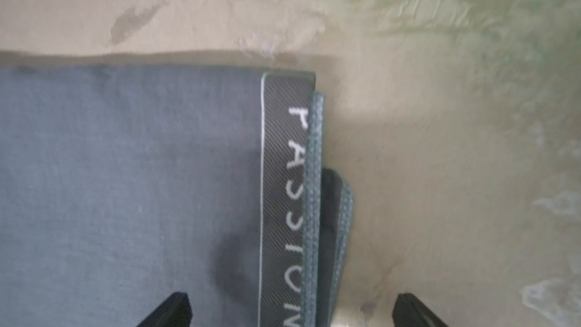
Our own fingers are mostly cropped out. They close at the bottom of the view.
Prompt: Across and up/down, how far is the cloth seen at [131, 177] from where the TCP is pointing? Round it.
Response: 3 inches to the left; 1 inch up

